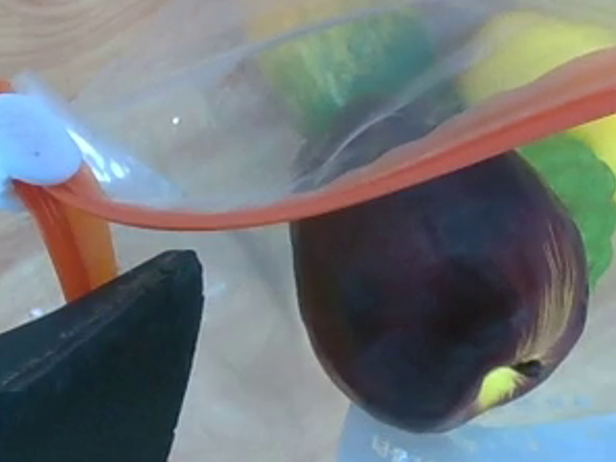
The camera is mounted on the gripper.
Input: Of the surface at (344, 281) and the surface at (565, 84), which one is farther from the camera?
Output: surface at (344, 281)
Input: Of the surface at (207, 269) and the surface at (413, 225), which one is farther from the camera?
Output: surface at (207, 269)
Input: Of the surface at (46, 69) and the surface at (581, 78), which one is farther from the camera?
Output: surface at (46, 69)
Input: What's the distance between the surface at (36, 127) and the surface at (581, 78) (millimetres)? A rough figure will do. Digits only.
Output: 79
